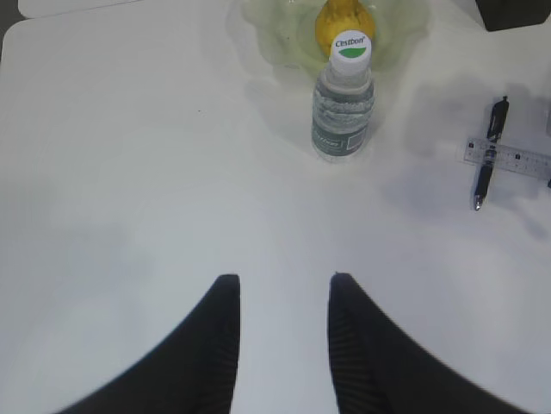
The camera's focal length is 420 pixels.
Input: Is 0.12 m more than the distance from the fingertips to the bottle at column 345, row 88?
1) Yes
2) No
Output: 2
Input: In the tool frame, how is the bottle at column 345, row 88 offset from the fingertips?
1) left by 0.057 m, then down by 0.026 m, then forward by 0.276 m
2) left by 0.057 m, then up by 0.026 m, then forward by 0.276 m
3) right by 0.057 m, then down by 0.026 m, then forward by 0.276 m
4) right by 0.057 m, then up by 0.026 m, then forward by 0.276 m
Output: 4
